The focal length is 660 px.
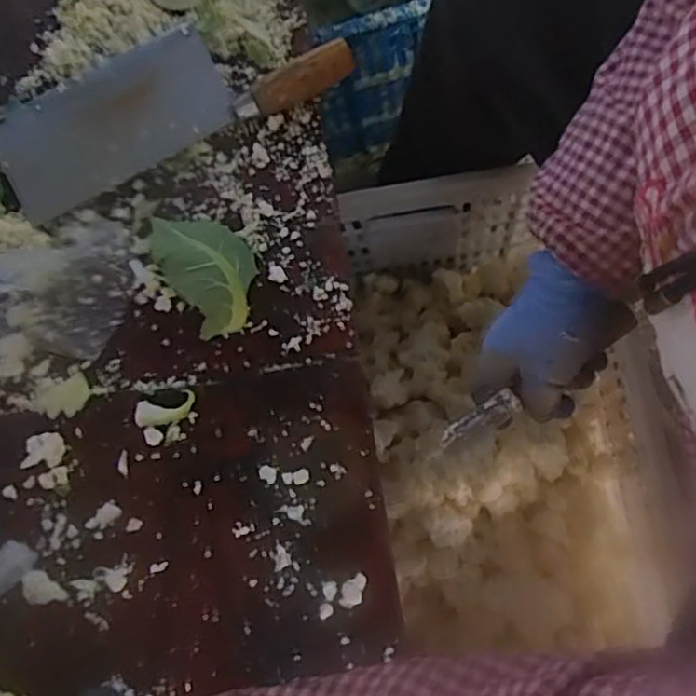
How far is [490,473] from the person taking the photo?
0.599 meters

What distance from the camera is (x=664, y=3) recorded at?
35.3 cm

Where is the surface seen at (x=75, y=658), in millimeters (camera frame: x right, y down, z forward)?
(-176, 203, 442)

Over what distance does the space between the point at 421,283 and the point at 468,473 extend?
0.883ft

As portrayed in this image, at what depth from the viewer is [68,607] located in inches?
17.73

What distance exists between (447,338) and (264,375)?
0.304 m

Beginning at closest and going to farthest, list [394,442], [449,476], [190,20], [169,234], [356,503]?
[356,503] → [169,234] → [190,20] → [449,476] → [394,442]

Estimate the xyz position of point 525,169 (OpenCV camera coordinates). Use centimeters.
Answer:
(16.2, -16.1, 58.5)

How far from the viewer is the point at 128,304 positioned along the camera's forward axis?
0.502m

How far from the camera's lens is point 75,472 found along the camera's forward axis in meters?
0.471

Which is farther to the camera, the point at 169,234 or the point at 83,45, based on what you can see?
the point at 83,45

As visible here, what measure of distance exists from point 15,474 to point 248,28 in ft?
1.260

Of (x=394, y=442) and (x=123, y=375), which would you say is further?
(x=394, y=442)

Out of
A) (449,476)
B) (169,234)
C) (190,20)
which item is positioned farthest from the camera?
(449,476)

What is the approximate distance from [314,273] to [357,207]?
0.151m

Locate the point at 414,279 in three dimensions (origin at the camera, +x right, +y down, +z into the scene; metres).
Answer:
(0.082, -0.082, 0.785)

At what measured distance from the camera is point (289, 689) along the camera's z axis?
0.304 m

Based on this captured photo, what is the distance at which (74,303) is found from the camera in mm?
504

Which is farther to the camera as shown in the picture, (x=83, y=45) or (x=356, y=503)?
(x=83, y=45)

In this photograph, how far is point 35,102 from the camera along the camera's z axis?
0.539 m

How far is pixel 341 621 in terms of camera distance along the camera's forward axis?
428 millimetres

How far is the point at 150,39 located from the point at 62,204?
15.4 centimetres

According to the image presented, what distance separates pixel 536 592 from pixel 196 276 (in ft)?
1.370
